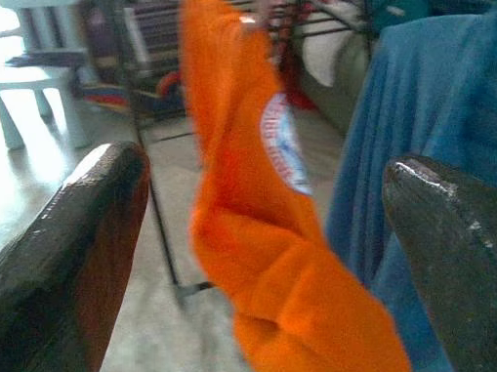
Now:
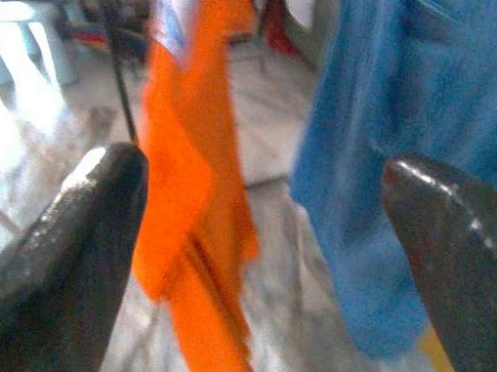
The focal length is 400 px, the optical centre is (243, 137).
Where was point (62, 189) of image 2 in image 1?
on the gripper
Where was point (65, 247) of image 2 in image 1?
on the gripper
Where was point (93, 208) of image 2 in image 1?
on the gripper
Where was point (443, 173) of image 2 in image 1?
on the gripper
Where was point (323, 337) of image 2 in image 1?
out of view
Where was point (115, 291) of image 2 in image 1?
on the gripper
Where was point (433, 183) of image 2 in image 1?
on the gripper
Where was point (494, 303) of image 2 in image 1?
on the gripper
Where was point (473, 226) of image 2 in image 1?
on the gripper
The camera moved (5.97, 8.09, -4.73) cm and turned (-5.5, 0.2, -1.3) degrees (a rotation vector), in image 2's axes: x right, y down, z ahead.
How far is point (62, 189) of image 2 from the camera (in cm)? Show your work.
In image 1: it moves with the camera, so can't triangulate
Estimated depth ≈ 7.5 cm
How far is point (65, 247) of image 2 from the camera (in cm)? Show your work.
In image 1: it moves with the camera, so can't triangulate
Estimated depth ≈ 6.1 cm
